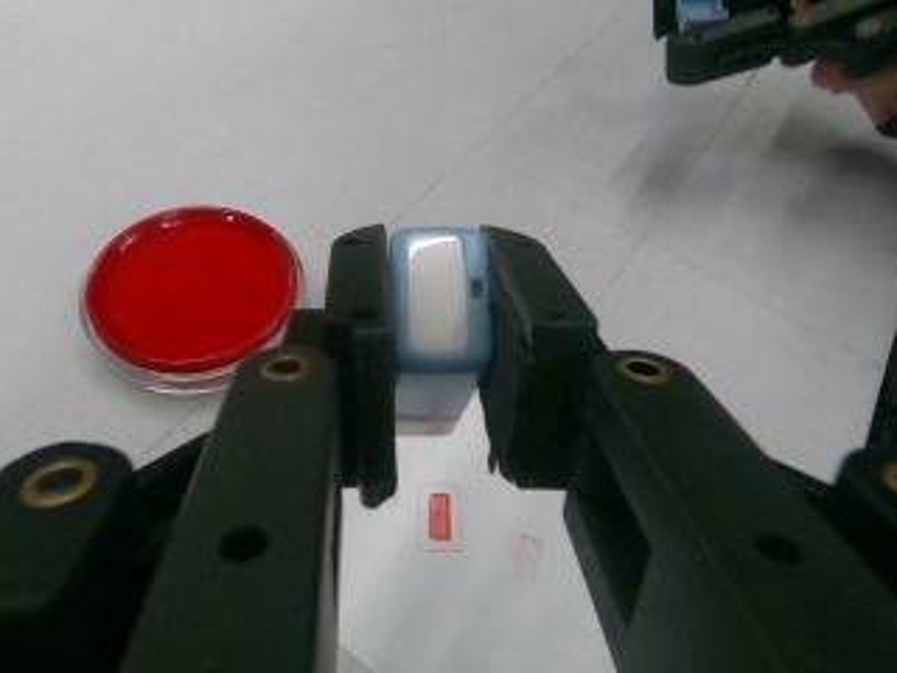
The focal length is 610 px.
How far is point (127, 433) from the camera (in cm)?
20.1
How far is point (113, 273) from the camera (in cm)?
22.2
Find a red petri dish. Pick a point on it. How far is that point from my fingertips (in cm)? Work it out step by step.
Where the fingertips would meet: at (416, 310), depth ≈ 10.8 cm
Red petri dish: at (194, 281), depth ≈ 22.4 cm
Ahead = object depth - fingertip depth = 22.4 - 10.8 = 11.6 cm
Right of the fingertips ≈ -7.6 cm
Down from the fingertips ≈ -1.6 cm
Distance = √(ahead² + right² + down²) = √(11.6² + (-7.6)² + (-1.6)²) = 14.0 cm
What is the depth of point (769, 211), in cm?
29.7
